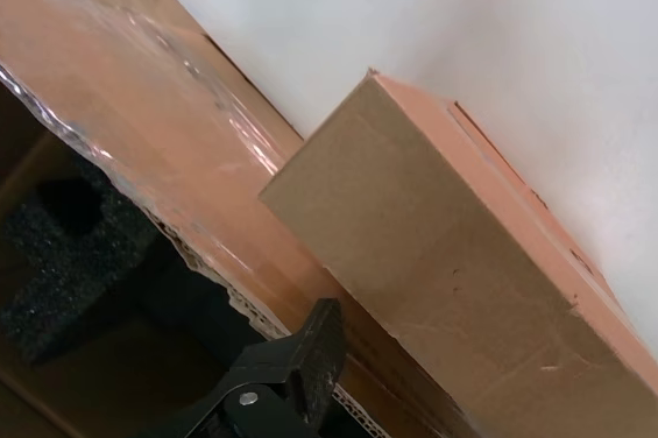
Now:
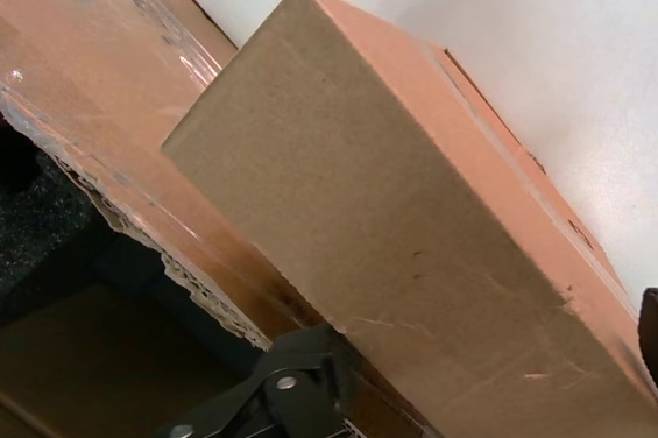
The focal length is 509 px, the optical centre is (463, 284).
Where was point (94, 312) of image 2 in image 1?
[137, 343]
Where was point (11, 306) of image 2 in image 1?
[68, 338]
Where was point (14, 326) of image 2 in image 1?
[69, 356]
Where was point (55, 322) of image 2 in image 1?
[103, 351]
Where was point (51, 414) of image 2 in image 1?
[100, 436]
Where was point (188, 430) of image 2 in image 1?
on the gripper
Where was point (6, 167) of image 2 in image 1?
[74, 214]
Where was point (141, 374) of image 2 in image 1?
[178, 399]
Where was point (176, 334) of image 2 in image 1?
[209, 362]
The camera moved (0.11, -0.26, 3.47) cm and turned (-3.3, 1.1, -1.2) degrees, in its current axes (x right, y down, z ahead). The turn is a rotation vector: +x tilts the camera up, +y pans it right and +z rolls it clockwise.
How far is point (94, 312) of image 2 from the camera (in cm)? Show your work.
In image 1: (137, 343)
Lens distortion: small
Without the rotation = (137, 343) rotated by (3.3, -1.1, 1.2) degrees = (124, 307)
Parallax in x = 124 − 94 = 30 px
Pixels from centre = 124 − 463 = -339 px
Depth = (focal length × move right − pixels from centre × move ahead) ÷ parallax = (509 × 0.11 − (-339) × 3.47) ÷ 30 = (55.99 − (-1176.33)) ÷ 30 = 1232.32 ÷ 30 = 41.1 cm
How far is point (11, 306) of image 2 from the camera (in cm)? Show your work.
In image 1: (68, 338)
Lens distortion: too large to triangulate
Depth by eye ≈ 35.5 cm
